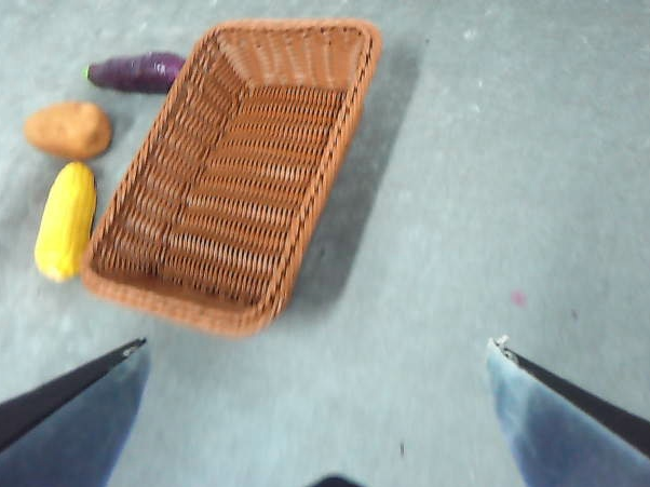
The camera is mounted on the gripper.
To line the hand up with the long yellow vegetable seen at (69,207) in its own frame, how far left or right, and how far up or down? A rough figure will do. Go 10 inches to the left and 2 inches down.
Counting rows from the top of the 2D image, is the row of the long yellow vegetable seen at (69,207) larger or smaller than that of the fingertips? The row number is smaller for the long yellow vegetable seen at (69,207).
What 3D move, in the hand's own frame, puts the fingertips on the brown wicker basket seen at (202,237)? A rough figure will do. Measured from the fingertips in the tool frame, the brown wicker basket seen at (202,237) lies 5 inches to the left, 3 inches down and 12 inches forward.
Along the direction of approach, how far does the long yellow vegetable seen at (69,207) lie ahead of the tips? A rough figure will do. 14 inches more.
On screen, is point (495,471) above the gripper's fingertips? No.
